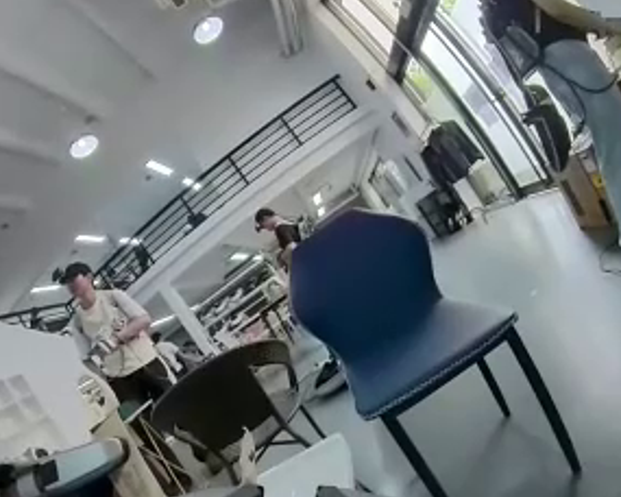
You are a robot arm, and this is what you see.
1. the depth at the surface at (x=441, y=118)? Tell me briefly.
The camera depth at the surface at (x=441, y=118) is 4.73m.
2. For the surface at (x=595, y=291) and the surface at (x=223, y=328), which is farther from the camera? Use a full sentence.
As for the surface at (x=595, y=291) and the surface at (x=223, y=328), the farther away is the surface at (x=223, y=328).
3. How far is the surface at (x=432, y=341) from me, looking through this camera? Use a full sentence.
Looking through the camera, the surface at (x=432, y=341) is about 0.72m away.
4. Give me the depth of the surface at (x=293, y=25). Tell me briefly.
The camera depth at the surface at (x=293, y=25) is 5.83m.
5. So how far is the surface at (x=384, y=118) from the surface at (x=223, y=328)? Use a full sentence.
distance from the surface at (x=384, y=118) to the surface at (x=223, y=328) is roughly 4.99m
6. How far apart, point to point, are the surface at (x=441, y=118) and the surface at (x=595, y=291)? Use a full sentence.
As the crow flies, the surface at (x=441, y=118) to the surface at (x=595, y=291) is 4.10m.
7. Estimate depth: the surface at (x=384, y=118). Use a full sentence.
The distance between the lens and the surface at (x=384, y=118) is 5.82m.
